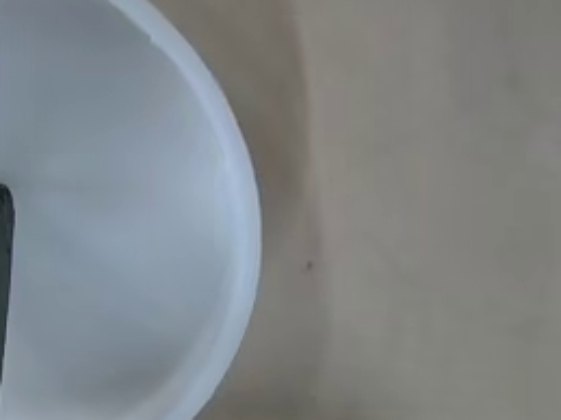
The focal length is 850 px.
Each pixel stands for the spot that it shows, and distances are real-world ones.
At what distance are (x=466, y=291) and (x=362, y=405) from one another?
2.1 cm

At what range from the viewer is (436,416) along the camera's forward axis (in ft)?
0.386

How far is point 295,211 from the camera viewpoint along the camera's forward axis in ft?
0.345

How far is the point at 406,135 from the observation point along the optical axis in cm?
10.5

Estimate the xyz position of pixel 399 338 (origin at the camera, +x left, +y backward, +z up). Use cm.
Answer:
(-1.5, -11.3, -1.7)

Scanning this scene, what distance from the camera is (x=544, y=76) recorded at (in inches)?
4.11

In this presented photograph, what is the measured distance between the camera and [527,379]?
11.7 cm

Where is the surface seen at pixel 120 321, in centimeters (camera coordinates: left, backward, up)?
(2.0, -10.6, -1.4)

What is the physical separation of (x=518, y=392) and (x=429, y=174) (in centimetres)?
3.3

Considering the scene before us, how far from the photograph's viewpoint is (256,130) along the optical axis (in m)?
0.101

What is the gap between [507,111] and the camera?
0.345ft

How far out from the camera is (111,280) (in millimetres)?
104

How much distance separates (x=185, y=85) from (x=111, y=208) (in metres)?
0.018

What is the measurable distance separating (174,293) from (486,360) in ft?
0.139

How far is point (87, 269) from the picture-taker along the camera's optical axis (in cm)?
10.4

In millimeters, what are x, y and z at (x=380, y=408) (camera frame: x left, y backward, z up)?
(-13, -116, -26)

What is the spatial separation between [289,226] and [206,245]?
0.010m

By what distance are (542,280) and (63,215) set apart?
6.2 cm
